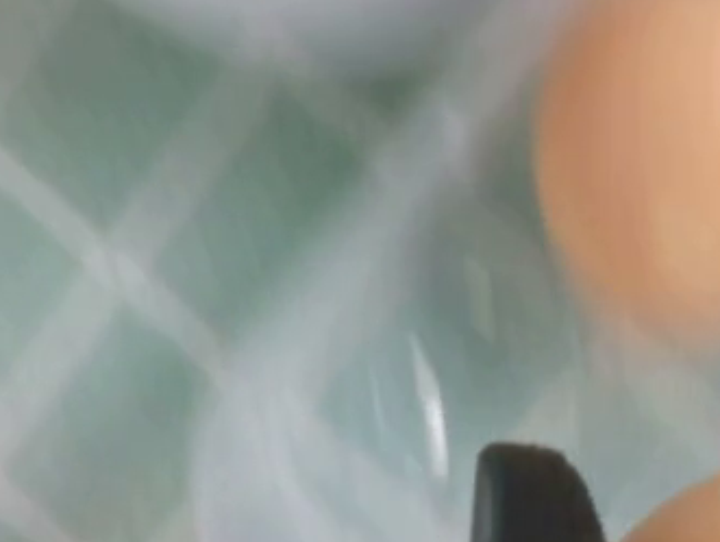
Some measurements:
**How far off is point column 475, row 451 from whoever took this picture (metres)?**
0.251 metres

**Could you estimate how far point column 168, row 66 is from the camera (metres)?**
0.262 metres

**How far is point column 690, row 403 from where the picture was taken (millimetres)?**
246 millimetres

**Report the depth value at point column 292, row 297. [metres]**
0.259 metres

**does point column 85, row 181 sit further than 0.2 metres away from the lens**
yes

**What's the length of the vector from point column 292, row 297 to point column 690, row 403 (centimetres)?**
7.7 centimetres

